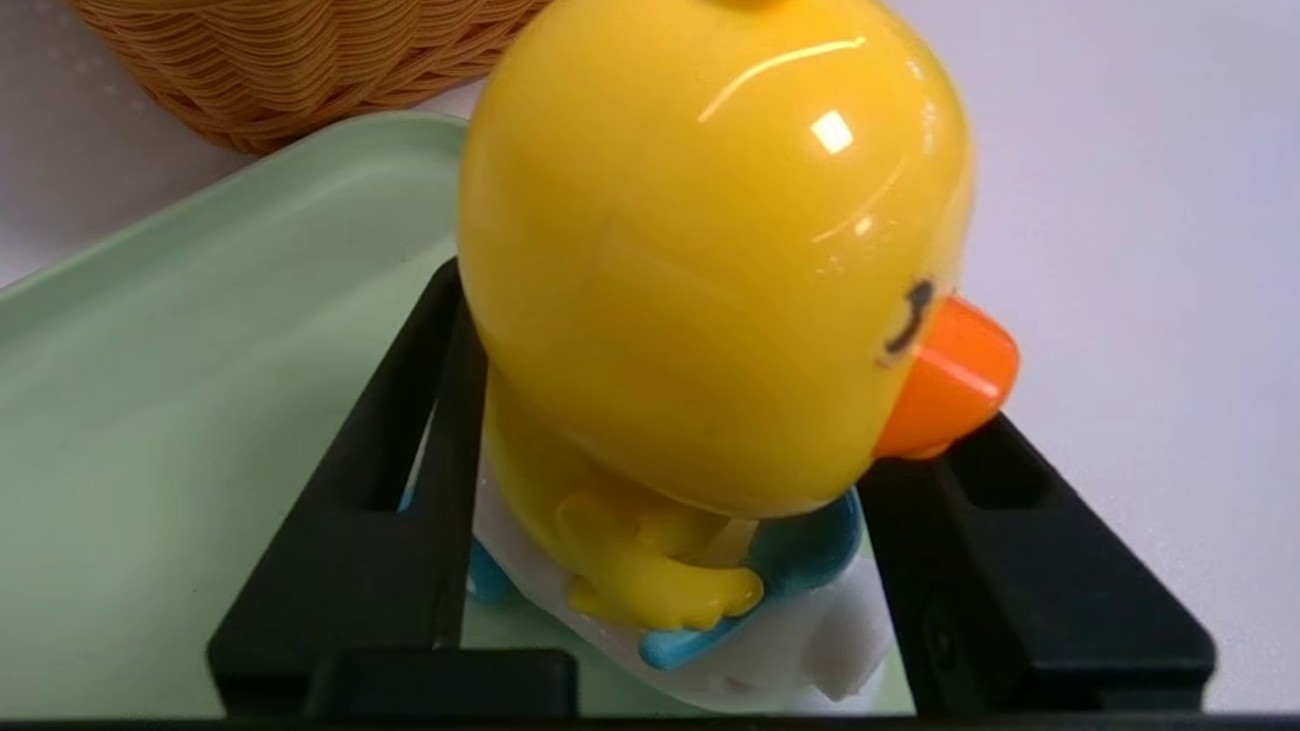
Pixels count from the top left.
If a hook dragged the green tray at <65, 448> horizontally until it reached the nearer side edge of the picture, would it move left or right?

left

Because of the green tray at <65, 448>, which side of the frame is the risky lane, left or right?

left

